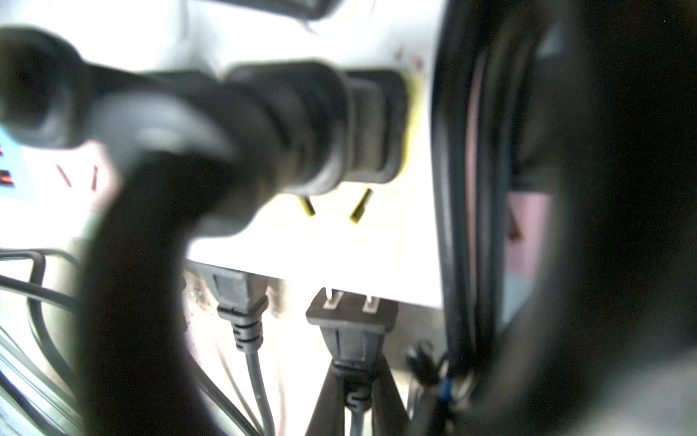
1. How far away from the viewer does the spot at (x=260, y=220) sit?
Somewhere near 67 mm.
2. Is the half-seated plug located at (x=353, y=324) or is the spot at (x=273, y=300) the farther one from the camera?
Probably the spot at (x=273, y=300).
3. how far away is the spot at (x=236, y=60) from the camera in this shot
Depth: 57 mm.
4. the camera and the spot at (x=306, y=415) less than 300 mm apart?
Yep
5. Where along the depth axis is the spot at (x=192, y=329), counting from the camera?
127 mm or so.
